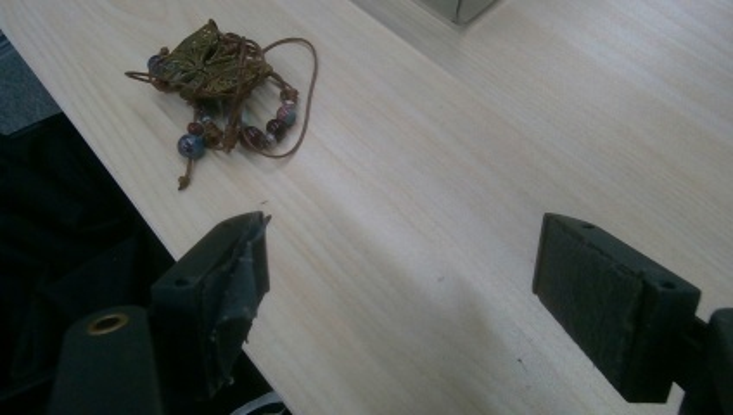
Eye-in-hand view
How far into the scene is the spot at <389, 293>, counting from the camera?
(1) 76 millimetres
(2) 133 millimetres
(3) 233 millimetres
(2)
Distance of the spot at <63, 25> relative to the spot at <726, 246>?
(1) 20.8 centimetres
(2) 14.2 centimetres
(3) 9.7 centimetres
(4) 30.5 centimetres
(4)
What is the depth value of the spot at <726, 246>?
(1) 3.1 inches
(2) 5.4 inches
(2)
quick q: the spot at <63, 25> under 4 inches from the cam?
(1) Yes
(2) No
(2)
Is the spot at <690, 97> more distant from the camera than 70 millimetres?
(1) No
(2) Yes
(2)
